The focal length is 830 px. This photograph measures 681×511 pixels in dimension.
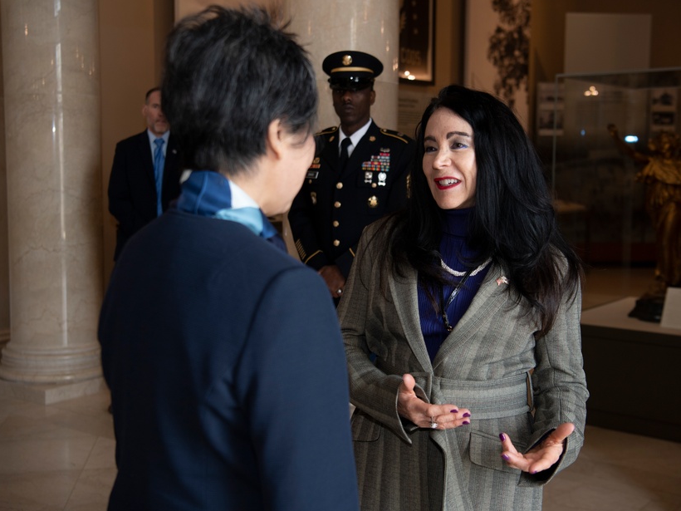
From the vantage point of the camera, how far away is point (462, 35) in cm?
997

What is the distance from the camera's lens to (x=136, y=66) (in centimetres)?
737

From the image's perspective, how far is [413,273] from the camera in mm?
1986

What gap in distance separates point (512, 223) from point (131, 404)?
1.11m

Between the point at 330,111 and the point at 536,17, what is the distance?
8.02 meters

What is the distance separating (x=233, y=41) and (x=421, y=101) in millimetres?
7665

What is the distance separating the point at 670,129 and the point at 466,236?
14.1 ft

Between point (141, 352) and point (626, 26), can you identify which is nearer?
point (141, 352)

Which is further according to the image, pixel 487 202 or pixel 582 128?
pixel 582 128

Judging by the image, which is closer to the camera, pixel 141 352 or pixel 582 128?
pixel 141 352

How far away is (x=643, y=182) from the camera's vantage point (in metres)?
5.46

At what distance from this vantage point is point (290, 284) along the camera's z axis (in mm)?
1009

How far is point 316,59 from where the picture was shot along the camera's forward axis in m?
4.09

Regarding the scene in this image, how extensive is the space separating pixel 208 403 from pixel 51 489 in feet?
11.5

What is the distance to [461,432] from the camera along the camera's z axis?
188cm

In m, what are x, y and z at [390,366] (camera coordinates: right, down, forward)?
(0.12, 0.27, 2.01)

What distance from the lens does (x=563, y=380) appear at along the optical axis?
76.2 inches

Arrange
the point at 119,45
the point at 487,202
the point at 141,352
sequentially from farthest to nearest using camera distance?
the point at 119,45
the point at 487,202
the point at 141,352

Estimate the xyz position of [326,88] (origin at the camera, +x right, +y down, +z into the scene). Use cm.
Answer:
(-7, -83, 414)

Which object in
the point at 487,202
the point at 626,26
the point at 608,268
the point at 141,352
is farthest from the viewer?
the point at 626,26

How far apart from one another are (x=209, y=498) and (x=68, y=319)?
506 centimetres

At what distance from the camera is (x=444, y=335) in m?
1.95

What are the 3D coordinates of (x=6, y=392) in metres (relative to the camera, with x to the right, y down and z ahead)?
(-2.29, 0.94, 5.74)
